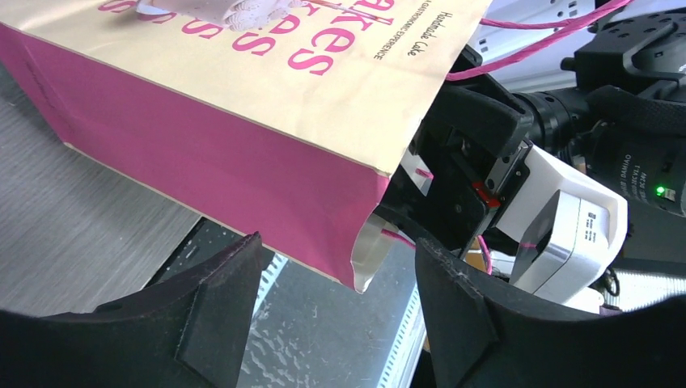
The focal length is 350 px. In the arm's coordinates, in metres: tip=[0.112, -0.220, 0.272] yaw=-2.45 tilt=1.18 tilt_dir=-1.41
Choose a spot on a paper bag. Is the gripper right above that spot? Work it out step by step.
Paper bag: at (256, 120)
Where the gripper would land: (117, 225)
Error right in the picture ≈ -0.024 m (measured in the arm's xy plane; from this camera angle, the point appears right of the landing spot)
Error up in the picture ≈ 0.050 m
Picture right, in the arm's axes = (cos(yaw), sin(yaw)) = (cos(-2.45), sin(-2.45)) = (-0.770, -0.638)
Picture up, in the arm's axes = (-sin(yaw), cos(yaw)) = (0.638, -0.770)
Move = error right · picture right + error up · picture up = -0.024 · (-0.770, -0.638) + 0.050 · (0.638, -0.770) = (0.050, -0.023) m
Target = tip + move = (0.112, -0.220) + (0.050, -0.023) = (0.162, -0.243) m
Length of the move = √(0.050² + (-0.023)²) = 0.055 m
Lined up (within 0.02 m)? 0.055 ≥ 0.02, so no
